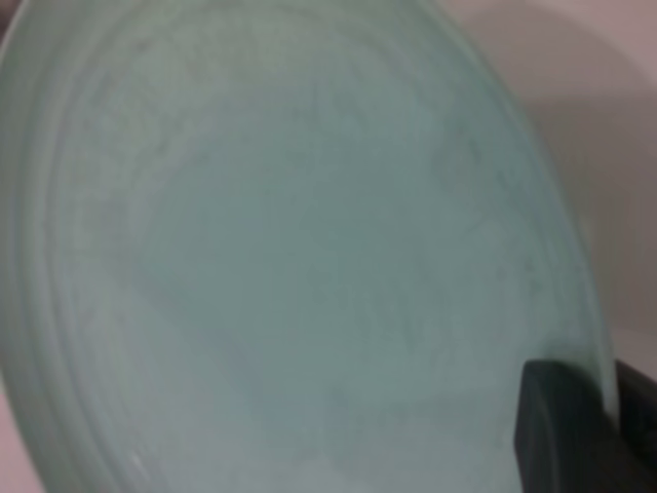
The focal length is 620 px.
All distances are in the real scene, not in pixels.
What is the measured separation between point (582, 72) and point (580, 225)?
1.63 inches

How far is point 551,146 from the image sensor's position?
0.176 metres

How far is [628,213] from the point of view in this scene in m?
0.162

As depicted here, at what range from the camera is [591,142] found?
169 millimetres

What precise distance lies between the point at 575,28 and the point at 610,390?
0.104 meters

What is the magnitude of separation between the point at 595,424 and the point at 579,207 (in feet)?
0.275

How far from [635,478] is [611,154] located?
10.2 cm

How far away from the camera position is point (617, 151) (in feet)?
0.538

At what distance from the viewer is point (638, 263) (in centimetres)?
16.1

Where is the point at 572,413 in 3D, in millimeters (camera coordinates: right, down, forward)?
(40, 26, 102)

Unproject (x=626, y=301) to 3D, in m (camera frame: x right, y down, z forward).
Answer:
(0.078, 0.013, 0.163)

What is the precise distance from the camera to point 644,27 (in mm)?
160

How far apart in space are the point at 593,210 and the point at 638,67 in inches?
1.48

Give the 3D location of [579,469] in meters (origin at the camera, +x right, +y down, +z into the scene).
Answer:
(0.035, 0.030, 0.087)

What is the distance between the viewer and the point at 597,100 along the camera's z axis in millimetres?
168

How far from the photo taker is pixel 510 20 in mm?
184

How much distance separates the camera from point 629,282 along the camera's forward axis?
0.532ft
